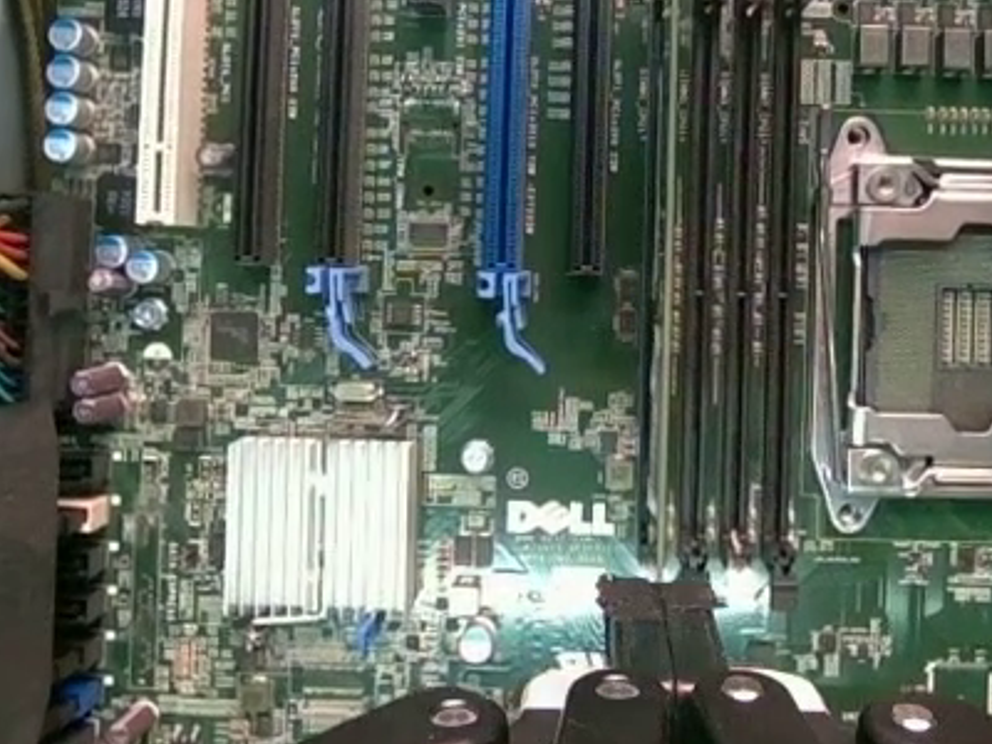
Which direction, left or right from the camera's perspective, does the CPU socket @ (965, 383) travel if someone pushes it directly away from the finned aluminium heatsink @ (321, 509)? Return JSON.
=> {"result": "right"}
Pushing the finned aluminium heatsink @ (321, 509) over toward the CPU socket @ (965, 383): right or left, camera view? Return JSON.
=> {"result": "right"}
Is more or less of the green motherboard @ (695, 348) found on the photo's right half than on its left half? Return JSON.
=> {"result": "more"}
